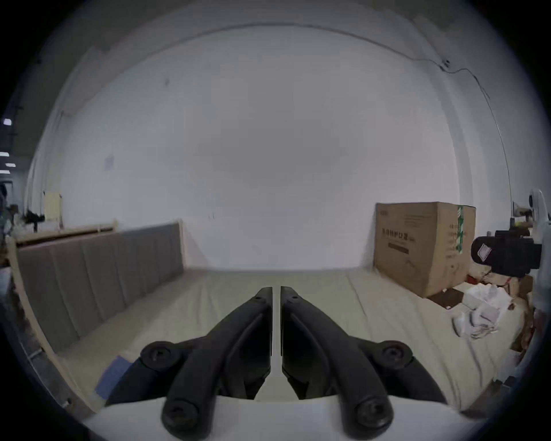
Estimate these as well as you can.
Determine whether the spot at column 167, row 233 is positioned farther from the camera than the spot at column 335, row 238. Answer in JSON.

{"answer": false}

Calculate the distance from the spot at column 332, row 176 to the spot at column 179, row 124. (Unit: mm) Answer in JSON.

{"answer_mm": 1338}

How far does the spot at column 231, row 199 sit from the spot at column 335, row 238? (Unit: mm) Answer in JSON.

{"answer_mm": 810}

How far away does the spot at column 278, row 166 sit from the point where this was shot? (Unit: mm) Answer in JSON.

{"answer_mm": 1124}

